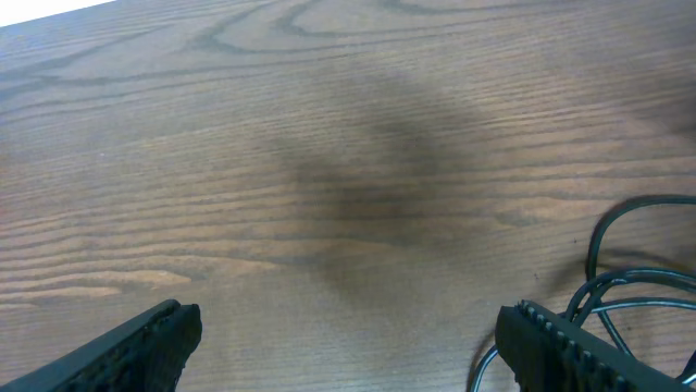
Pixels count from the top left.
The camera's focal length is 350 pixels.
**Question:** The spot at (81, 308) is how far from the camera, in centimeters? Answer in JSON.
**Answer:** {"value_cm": 28.2}

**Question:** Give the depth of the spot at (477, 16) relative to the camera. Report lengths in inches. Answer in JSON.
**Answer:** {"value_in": 13.1}

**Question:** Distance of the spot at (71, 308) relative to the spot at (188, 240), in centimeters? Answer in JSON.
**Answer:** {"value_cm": 10.8}

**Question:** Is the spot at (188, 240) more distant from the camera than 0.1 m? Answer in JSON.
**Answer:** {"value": true}

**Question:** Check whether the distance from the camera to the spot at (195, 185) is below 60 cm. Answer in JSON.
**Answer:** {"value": true}

